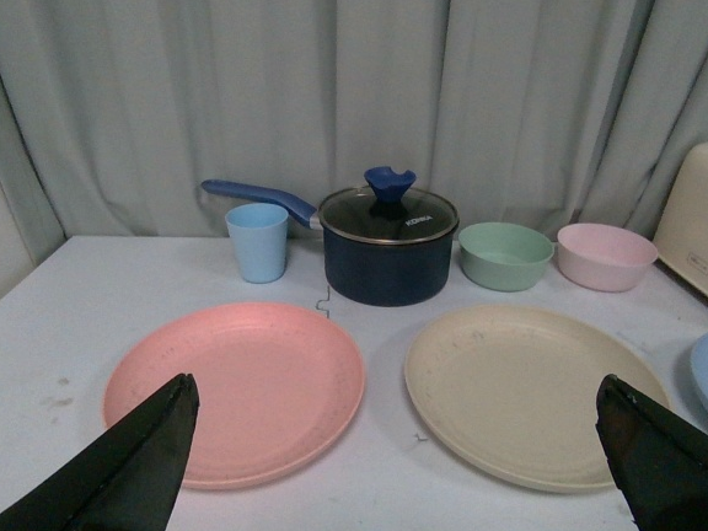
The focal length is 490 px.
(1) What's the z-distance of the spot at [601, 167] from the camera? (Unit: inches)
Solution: 25.8
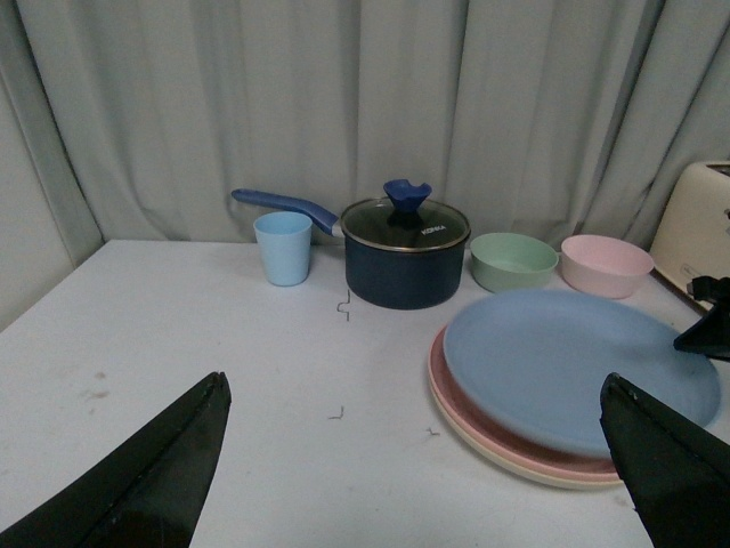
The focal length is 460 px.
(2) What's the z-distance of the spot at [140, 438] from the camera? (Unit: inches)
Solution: 3.0
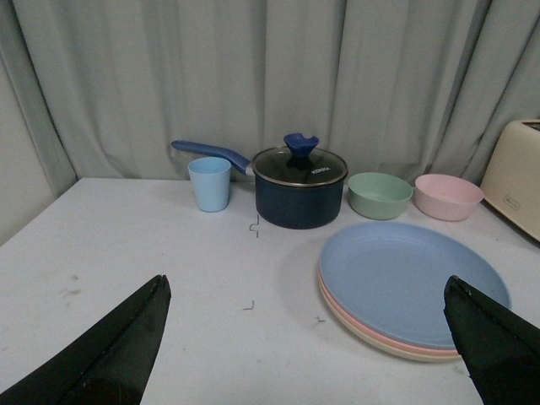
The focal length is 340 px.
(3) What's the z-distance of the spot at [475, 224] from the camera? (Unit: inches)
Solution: 23.9
